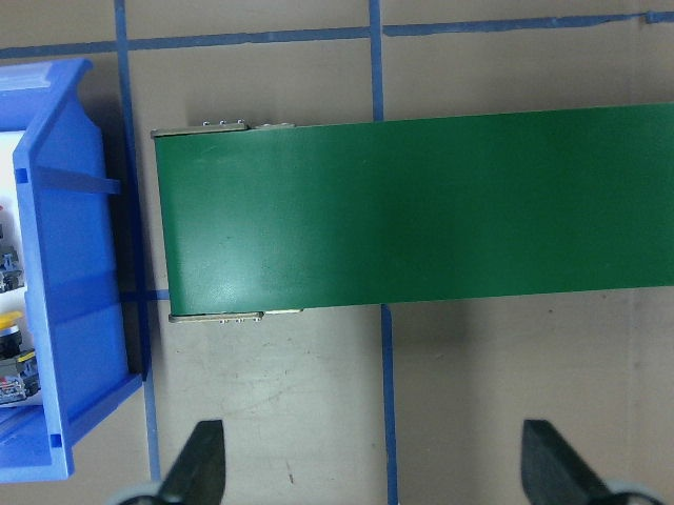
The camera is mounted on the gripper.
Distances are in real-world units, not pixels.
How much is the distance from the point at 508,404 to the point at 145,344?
around 365 millimeters
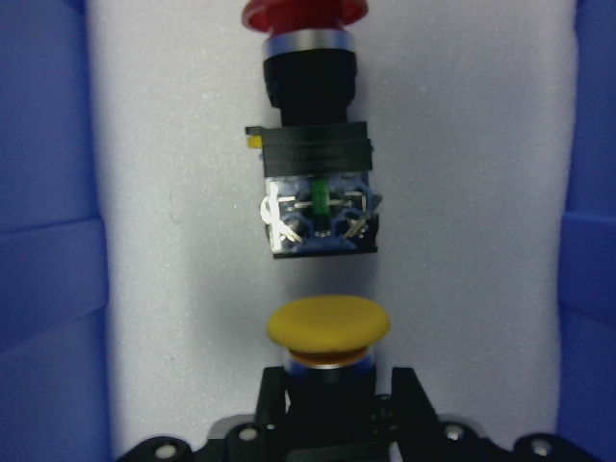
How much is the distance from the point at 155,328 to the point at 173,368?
around 17 millimeters
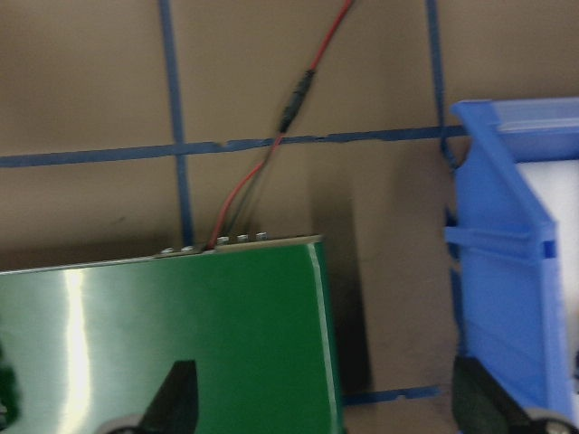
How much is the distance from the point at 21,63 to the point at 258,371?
around 327 millimeters
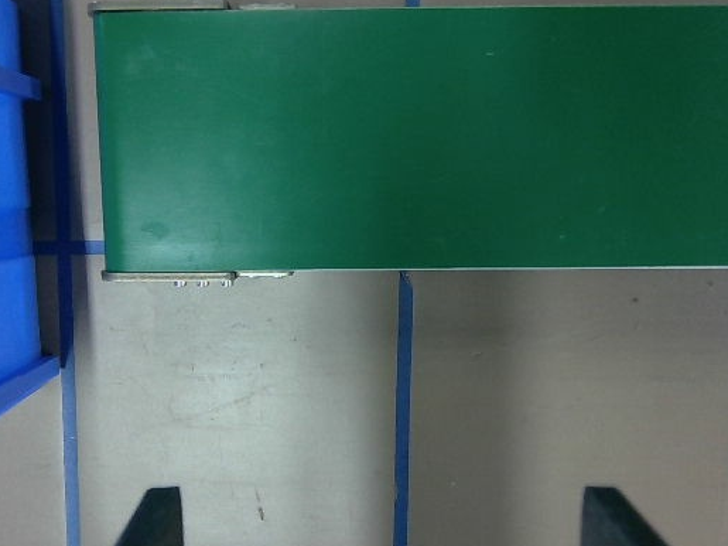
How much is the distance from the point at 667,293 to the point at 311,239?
around 259 millimeters
